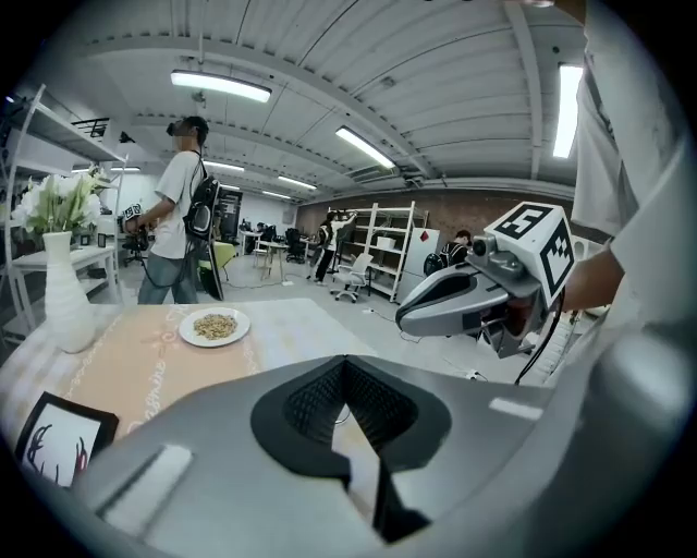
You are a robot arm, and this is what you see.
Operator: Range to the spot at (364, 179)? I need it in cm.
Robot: 391.6
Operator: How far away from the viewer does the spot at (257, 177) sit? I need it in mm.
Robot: 4494
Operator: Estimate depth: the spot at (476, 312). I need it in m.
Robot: 0.113
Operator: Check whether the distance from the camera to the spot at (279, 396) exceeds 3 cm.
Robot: yes
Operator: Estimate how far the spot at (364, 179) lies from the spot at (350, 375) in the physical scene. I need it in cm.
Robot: 463.0
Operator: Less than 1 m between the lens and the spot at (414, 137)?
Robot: no
